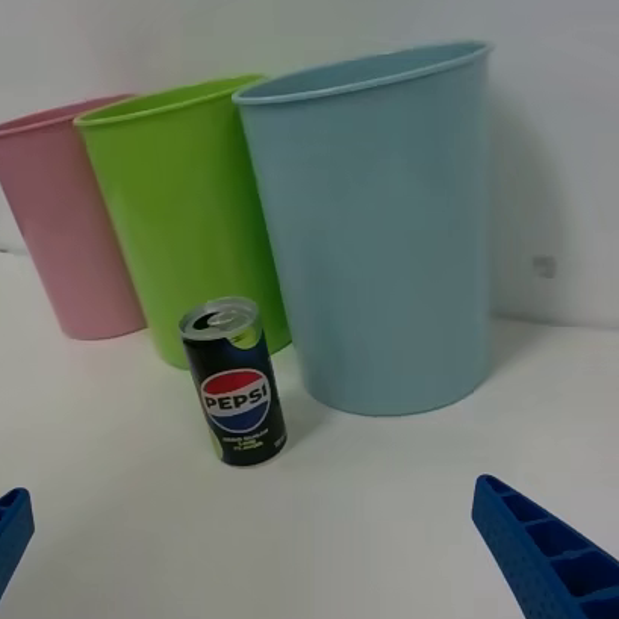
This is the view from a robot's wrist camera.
The estimated width of the can near (226, 351) is 5cm.
In real life, the can near (226, 351) is about 11cm long.
